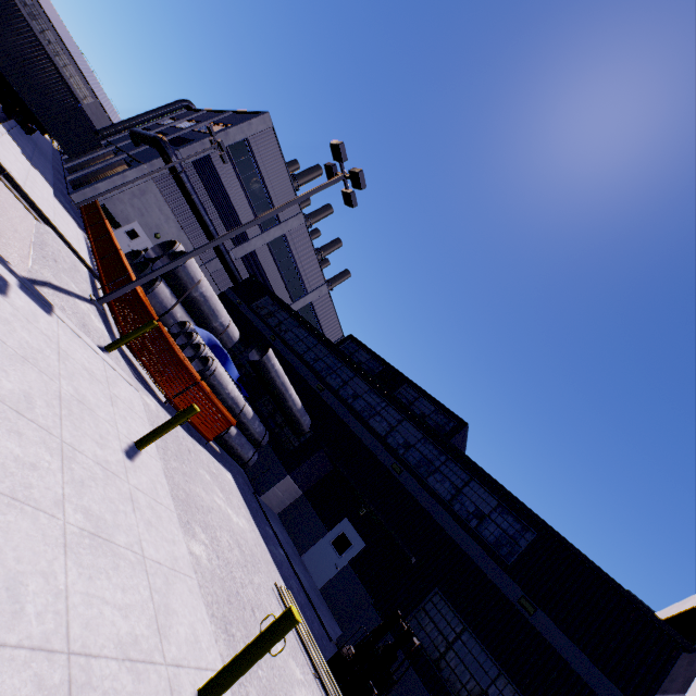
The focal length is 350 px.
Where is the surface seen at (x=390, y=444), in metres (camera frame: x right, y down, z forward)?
(1.93, 4.32, 15.62)

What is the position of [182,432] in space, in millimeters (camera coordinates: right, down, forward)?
(-5037, 2560, 10570)

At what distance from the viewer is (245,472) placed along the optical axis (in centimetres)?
1630

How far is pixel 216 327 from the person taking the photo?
63.4 ft

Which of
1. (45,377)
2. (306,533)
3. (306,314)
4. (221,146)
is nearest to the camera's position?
(45,377)

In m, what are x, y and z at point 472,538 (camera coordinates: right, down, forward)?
(4.34, 6.66, 12.14)

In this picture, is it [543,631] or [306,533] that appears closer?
[543,631]

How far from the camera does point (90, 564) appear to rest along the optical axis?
3.44m

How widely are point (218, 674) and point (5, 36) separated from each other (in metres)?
27.3

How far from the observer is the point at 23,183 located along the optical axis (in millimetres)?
11758

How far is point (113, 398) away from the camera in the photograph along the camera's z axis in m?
6.79

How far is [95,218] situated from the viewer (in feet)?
65.4

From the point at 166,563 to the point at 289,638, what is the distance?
4720mm

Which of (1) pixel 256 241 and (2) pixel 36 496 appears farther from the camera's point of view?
(1) pixel 256 241

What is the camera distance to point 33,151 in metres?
19.1

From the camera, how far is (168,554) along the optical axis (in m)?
4.92

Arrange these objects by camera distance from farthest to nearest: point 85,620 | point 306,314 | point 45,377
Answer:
point 306,314 → point 45,377 → point 85,620

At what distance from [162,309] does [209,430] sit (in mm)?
7059

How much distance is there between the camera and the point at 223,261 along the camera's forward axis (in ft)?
94.8

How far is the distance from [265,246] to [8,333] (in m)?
28.7

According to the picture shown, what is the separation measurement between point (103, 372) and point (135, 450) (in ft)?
7.01

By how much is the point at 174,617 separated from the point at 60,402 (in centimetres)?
321

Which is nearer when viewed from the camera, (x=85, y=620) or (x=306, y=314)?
(x=85, y=620)
